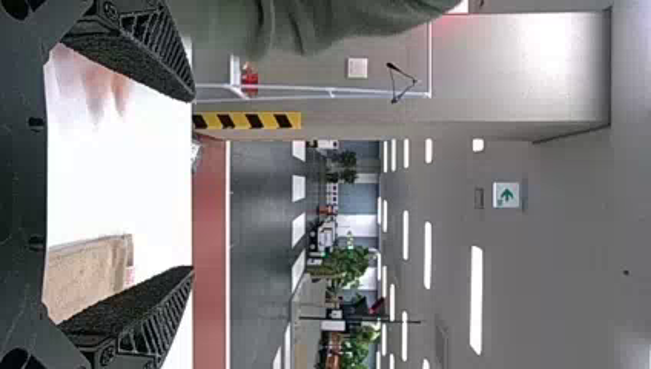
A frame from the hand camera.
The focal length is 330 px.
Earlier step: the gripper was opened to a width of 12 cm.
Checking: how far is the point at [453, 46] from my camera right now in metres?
2.06
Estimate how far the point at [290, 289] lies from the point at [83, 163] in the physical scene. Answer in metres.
6.57
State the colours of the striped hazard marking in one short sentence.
The hazard marking is yellow and black.
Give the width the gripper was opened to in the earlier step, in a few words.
12 cm
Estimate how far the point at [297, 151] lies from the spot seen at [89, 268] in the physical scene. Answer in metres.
7.01
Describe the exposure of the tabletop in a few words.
Very bright and overexposed.
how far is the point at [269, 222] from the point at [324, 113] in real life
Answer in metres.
3.01
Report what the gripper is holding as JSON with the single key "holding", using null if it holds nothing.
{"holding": null}
